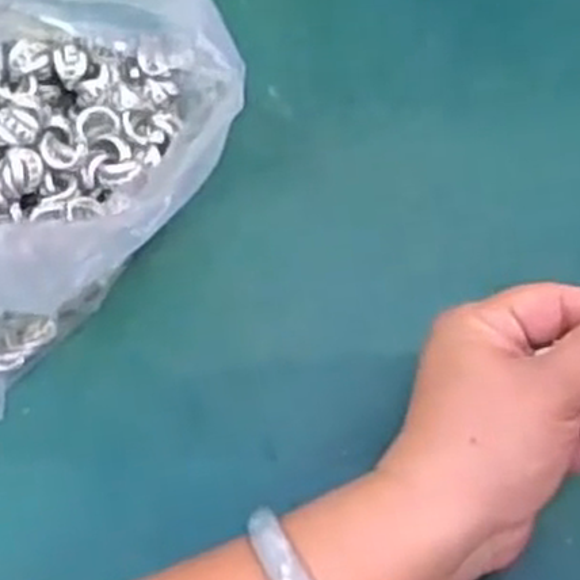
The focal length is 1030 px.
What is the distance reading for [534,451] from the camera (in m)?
0.34

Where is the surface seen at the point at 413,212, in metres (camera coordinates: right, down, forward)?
(0.056, -0.035, 0.461)

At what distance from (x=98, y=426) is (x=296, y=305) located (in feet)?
0.30

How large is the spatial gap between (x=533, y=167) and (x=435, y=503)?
19.6 centimetres

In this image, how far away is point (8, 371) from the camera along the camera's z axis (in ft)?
1.40

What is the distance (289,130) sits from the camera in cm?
47.9

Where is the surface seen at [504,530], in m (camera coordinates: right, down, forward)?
(0.070, 0.078, 0.342)

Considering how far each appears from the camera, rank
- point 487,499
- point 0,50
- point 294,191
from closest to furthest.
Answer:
point 487,499 < point 0,50 < point 294,191

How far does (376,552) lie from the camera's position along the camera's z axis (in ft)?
1.10

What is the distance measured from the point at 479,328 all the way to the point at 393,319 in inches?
3.01

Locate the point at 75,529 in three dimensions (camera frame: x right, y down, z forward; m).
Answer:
(-0.079, 0.088, 0.406)

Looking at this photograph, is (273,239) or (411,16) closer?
(273,239)

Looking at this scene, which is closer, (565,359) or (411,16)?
(565,359)

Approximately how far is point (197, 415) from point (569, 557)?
15.5 cm

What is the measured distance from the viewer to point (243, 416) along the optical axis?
420mm

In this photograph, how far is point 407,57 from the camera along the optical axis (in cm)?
49.7

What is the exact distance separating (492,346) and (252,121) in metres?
0.18

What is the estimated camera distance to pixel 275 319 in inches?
17.27

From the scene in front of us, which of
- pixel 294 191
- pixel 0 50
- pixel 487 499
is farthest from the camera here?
pixel 294 191

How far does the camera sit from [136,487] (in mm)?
410

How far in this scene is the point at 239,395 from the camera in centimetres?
42.4

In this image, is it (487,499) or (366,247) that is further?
(366,247)

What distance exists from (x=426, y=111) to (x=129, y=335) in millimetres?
172
